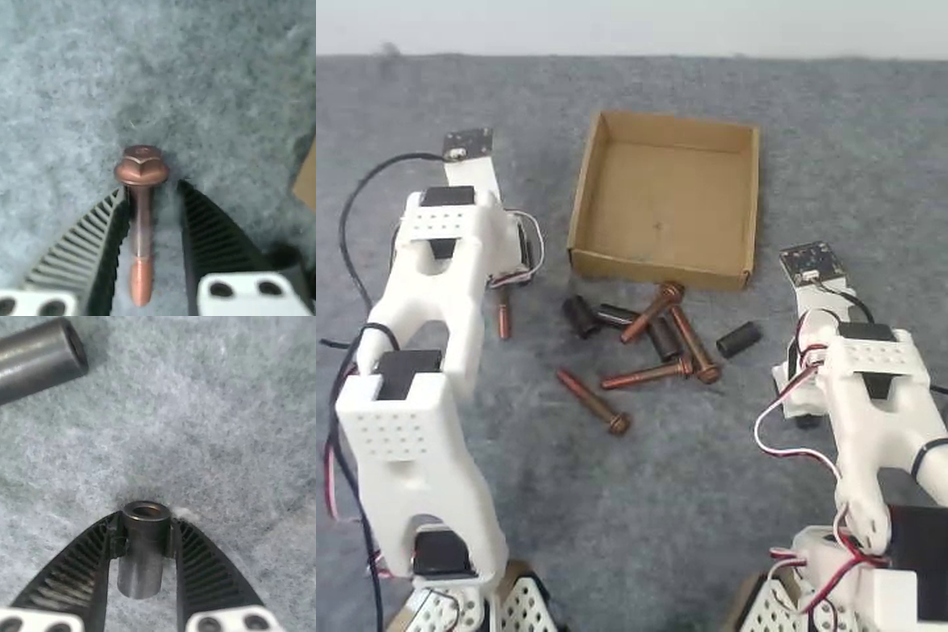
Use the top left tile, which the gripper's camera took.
Question: Using depth, how far is the copper bolt at (142, 217) from the point at (37, 206) in millimeters? Just the number.
Answer: 46

Question: Need depth of the point at (313, 232) from the camera. (in millimeters) Just the number.
Answer: 132

Question: Is the point at (270, 243) out past 300 mm from the camera?
Answer: no

Question: The copper bolt at (142, 217) — depth in millimeters? Just the number.
Answer: 115

Question: Pick the farther one: the point at (205, 251) or the point at (37, 206).
Answer: point at (37, 206)

